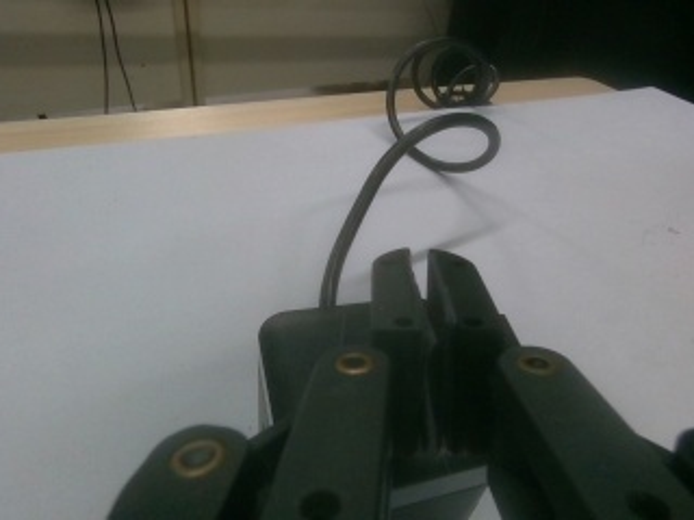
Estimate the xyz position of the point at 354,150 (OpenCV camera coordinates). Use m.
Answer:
(0.006, -0.083, 0.359)

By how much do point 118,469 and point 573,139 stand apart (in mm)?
433

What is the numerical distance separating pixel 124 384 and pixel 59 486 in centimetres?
4.0

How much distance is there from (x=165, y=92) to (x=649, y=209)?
1.320 meters

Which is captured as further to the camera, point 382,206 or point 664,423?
point 382,206

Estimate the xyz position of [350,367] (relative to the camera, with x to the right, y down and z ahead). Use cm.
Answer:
(0.1, 1.7, 7.3)

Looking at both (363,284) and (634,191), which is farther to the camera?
(634,191)

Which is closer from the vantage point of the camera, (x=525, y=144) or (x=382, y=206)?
(x=382, y=206)

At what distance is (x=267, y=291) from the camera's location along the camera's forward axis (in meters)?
0.236

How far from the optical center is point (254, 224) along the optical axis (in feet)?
0.908

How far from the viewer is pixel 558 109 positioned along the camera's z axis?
0.487m

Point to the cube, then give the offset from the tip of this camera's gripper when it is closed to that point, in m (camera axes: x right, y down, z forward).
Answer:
[304, 334], offset (-0.027, 0.012, 0.014)

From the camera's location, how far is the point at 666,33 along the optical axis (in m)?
0.888

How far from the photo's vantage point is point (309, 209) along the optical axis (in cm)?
29.4

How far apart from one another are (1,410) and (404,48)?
1.665 metres

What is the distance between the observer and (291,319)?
135 millimetres

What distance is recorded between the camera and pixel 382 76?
1.639 m

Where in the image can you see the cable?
(363,202)

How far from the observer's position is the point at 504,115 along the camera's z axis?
44.9cm
